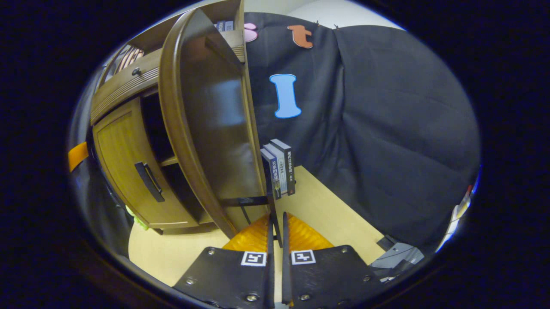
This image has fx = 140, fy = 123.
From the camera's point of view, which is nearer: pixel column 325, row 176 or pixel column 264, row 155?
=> Between pixel column 325, row 176 and pixel column 264, row 155, the one more in the foreground is pixel column 264, row 155.
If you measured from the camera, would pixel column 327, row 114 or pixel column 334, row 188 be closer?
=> Of pixel column 334, row 188 and pixel column 327, row 114, the one nearer the lens is pixel column 327, row 114.
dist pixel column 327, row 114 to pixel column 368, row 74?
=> The straight-line distance between pixel column 327, row 114 and pixel column 368, row 74 is 45.8 cm.
